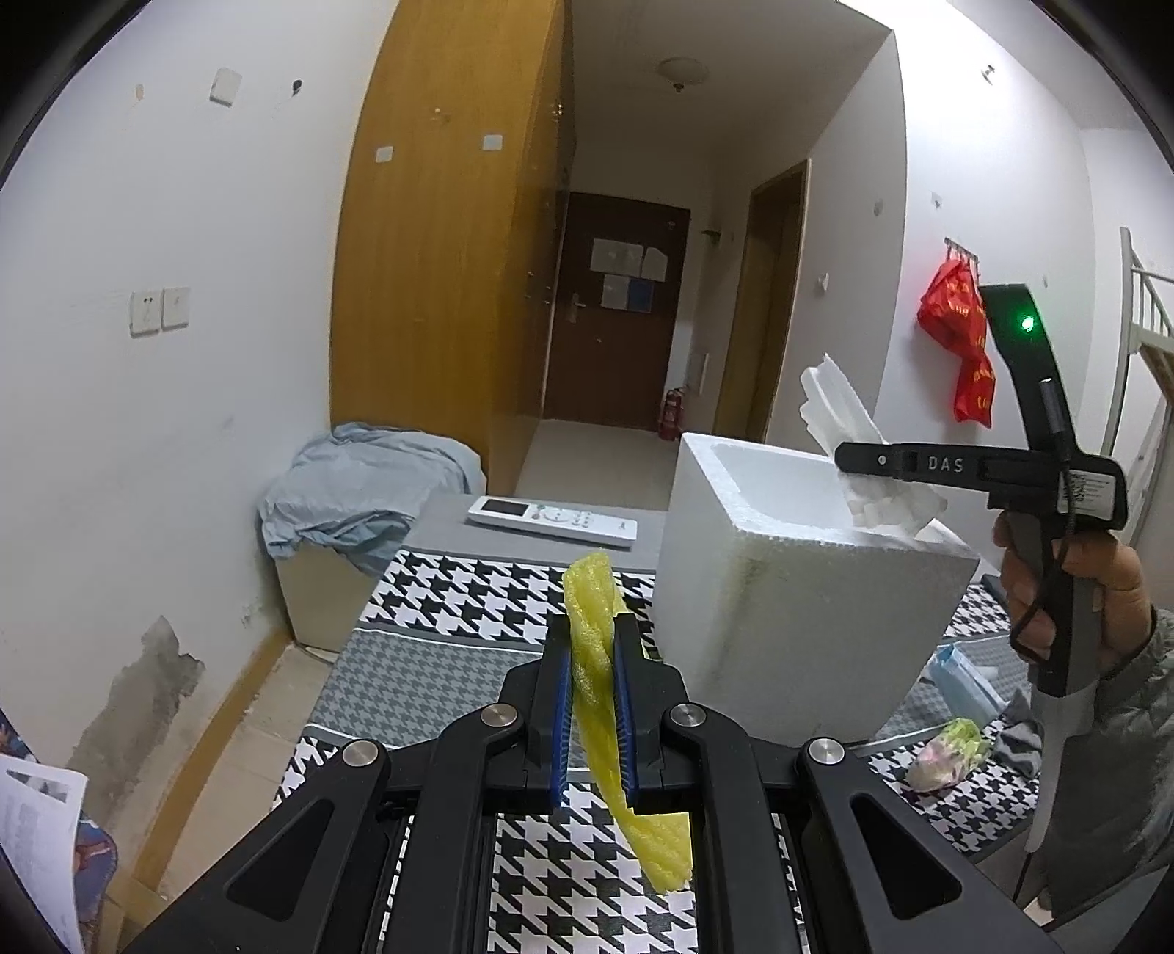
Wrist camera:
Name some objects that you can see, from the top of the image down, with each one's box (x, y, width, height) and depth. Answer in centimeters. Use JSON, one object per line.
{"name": "wooden wardrobe", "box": [330, 0, 244, 494], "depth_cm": 110.7}
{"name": "brown door", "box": [714, 164, 92, 279], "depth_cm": 254.0}
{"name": "brown door", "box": [544, 193, 146, 236], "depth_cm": 354.5}
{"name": "white tissue", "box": [800, 354, 147, 183], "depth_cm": 25.7}
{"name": "red fire extinguisher", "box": [659, 388, 24, 52], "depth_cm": 380.5}
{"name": "light blue cloth", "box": [259, 423, 227, 155], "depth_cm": 106.7}
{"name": "white styrofoam box", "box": [654, 434, 324, 312], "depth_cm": 20.9}
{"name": "white remote control", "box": [468, 496, 170, 52], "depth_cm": 50.5}
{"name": "white styrofoam box", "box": [274, 542, 103, 110], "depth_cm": 105.6}
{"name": "gray cloth", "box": [309, 629, 230, 119], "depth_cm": 27.5}

